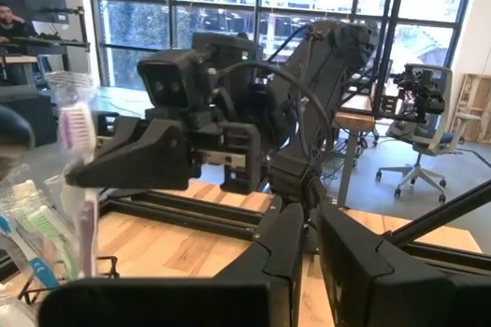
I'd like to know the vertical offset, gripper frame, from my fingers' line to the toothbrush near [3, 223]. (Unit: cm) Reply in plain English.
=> Relative to where the jaws point in the wrist view, the toothbrush near [3, 223] is 8.1 centimetres down.
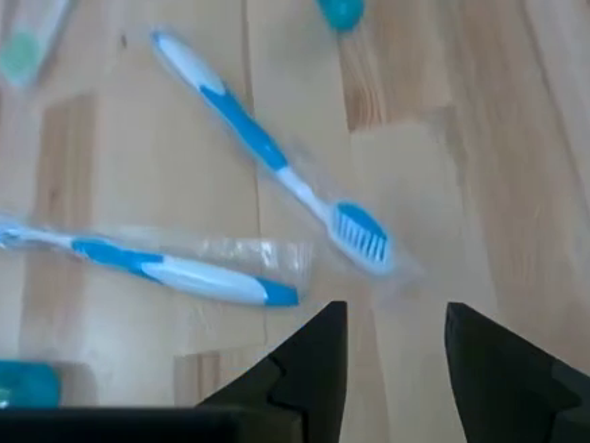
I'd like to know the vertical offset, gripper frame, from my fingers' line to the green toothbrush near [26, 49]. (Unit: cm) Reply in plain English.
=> Relative to where the jaws point in the wrist view, the green toothbrush near [26, 49] is 7.4 centimetres up.
